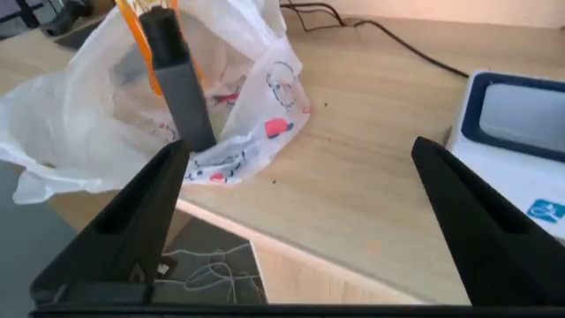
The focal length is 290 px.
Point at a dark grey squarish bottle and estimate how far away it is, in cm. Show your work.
Pixel: (173, 66)
Opposite edges: (160, 85), (196, 72)
Apparent size = √((196 − 160)² + (85 − 72)²) = 38 px
Physical size ≈ 3.3 cm
Depth = focal length × physical size / apparent size = 290 × 3.3 / 38 = 25.2 cm
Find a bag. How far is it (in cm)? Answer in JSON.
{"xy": [86, 124], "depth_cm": 32.7}
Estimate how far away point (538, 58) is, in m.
0.384
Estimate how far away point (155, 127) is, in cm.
33.9
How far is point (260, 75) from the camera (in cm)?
29.3
